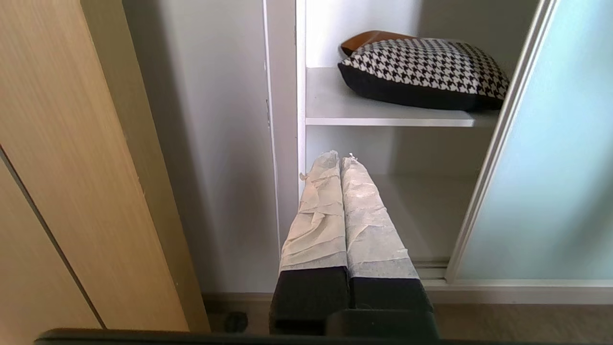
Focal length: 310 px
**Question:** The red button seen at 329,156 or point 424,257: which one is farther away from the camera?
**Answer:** Not in view.

**Question:** Find a cushion. Give the pixel, then the depth in cm.
**Answer:** 421,72, 70.5 cm

